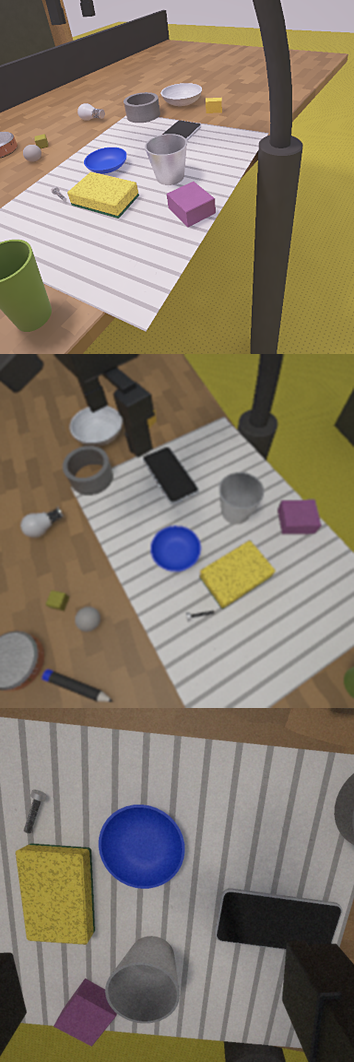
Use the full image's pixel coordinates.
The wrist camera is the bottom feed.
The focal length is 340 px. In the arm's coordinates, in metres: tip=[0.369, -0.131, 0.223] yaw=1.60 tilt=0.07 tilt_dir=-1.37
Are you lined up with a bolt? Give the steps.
Bolt: pixel (34, 809)
Where the gripper would land: (189, 816)
Offset right in the image ≈ -0.166 m
Offset up in the image ≈ 0.013 m
Image right, in the arm's axes = (cos(yaw), sin(yaw)) = (cos(1.60), sin(1.60)) = (-0.029, 1.000)
Image up, in the arm's axes = (-sin(yaw), cos(yaw)) = (-1.000, -0.029)
Move = offset right · image right + offset up · image up = -0.166 · (-0.029, 1.000) + 0.013 · (-1.000, -0.029) = (-0.008, -0.166) m
Target = tip + move = (0.369, -0.131) + (-0.008, -0.166) = (0.361, -0.297) m
Length of the move = √((-0.008)² + (-0.166)²) = 0.166 m
Lined up (within 0.02 m)? 0.166 ≥ 0.02, so no
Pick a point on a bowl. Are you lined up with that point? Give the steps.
Bowl: pixel (142, 846)
Where the gripper would land: (189, 816)
Offset right in the image ≈ -0.055 m
Offset up in the image ≈ -0.031 m
Image right, in the arm's axes = (cos(yaw), sin(yaw)) = (cos(1.60), sin(1.60)) = (-0.029, 1.000)
Image up, in the arm's axes = (-sin(yaw), cos(yaw)) = (-1.000, -0.029)
Move = offset right · image right + offset up · image up = -0.055 · (-0.029, 1.000) + (-0.031) · (-1.000, -0.029) = (0.033, -0.054) m
Target = tip + move = (0.369, -0.131) + (0.033, -0.054) = (0.402, -0.185) m
Length of the move = √(0.033² + (-0.054)²) = 0.063 m
Lined up (within 0.02 m)? 0.063 ≥ 0.02, so no
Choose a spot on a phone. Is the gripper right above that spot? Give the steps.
Phone: pixel (274, 919)
Where the gripper would land: (189, 816)
Offset right in the image ≈ 0.099 m
Offset up in the image ≈ -0.123 m
Image right, in the arm's axes = (cos(yaw), sin(yaw)) = (cos(1.60), sin(1.60)) = (-0.029, 1.000)
Image up, in the arm's axes = (-sin(yaw), cos(yaw)) = (-1.000, -0.029)
Move = offset right · image right + offset up · image up = 0.099 · (-0.029, 1.000) + (-0.123) · (-1.000, -0.029) = (0.120, 0.103) m
Target = tip + move = (0.369, -0.131) + (0.120, 0.103) = (0.489, -0.028) m
Length of the move = √(0.120² + 0.103²) = 0.158 m
Lined up (within 0.02 m)? 0.158 ≥ 0.02, so no
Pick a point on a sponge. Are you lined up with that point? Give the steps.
Sponge: pixel (57, 892)
Where the gripper would land: (189, 816)
Offset right in the image ≈ -0.148 m
Offset up in the image ≈ -0.075 m
Image right, in the arm's axes = (cos(yaw), sin(yaw)) = (cos(1.60), sin(1.60)) = (-0.029, 1.000)
Image up, in the arm's axes = (-sin(yaw), cos(yaw)) = (-1.000, -0.029)
Move = offset right · image right + offset up · image up = -0.148 · (-0.029, 1.000) + (-0.075) · (-1.000, -0.029) = (0.079, -0.146) m
Target = tip + move = (0.369, -0.131) + (0.079, -0.146) = (0.448, -0.277) m
Length of the move = √(0.079² + (-0.146)²) = 0.166 m
Lined up (within 0.02 m)? 0.166 ≥ 0.02, so no
